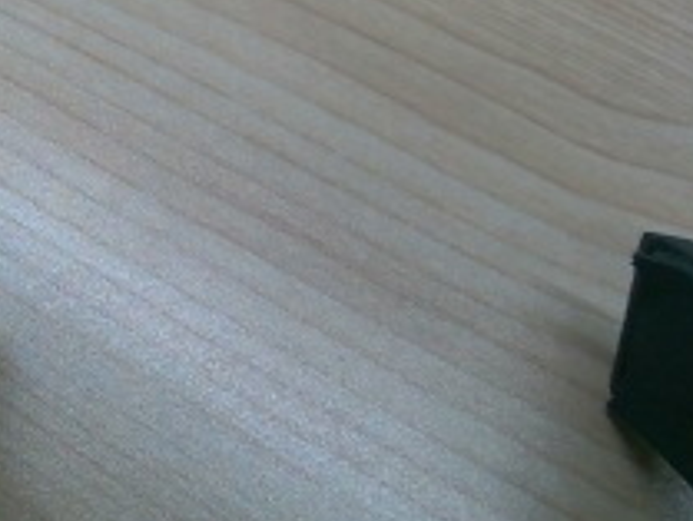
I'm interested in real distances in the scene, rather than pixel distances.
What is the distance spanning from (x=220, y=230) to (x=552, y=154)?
56mm

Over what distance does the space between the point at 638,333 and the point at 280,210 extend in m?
0.052

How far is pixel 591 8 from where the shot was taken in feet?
0.457

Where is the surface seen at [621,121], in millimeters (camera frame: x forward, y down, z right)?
(130, -24, 46)

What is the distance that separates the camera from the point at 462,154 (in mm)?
123

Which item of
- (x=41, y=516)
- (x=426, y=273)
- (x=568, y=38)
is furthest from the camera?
(x=568, y=38)

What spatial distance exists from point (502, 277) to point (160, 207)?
0.175 feet

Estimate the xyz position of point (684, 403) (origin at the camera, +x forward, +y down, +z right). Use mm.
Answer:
(83, 15, 34)

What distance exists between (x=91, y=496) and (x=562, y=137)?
0.093 m

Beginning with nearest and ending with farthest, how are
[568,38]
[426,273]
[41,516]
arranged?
[41,516] → [426,273] → [568,38]

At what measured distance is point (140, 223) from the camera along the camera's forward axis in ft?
0.359

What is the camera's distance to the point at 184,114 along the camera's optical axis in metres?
0.118

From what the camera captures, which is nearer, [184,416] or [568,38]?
[184,416]

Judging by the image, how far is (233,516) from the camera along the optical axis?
9.6cm

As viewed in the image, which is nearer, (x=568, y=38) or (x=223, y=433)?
(x=223, y=433)

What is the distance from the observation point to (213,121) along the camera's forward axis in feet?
0.388

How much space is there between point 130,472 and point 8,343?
0.086 ft

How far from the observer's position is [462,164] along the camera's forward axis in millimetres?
122

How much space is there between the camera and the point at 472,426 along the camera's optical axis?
0.347ft

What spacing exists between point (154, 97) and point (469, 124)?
5.3cm

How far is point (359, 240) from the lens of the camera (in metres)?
0.114

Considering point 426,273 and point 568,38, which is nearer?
point 426,273

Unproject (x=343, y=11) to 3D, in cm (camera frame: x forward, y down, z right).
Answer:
(13.1, -4.5, -0.1)
